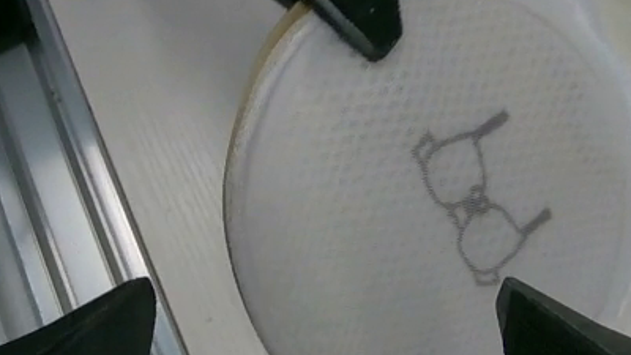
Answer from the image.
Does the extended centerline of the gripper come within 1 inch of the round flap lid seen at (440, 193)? no
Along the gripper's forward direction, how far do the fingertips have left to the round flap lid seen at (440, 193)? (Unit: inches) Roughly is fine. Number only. 2
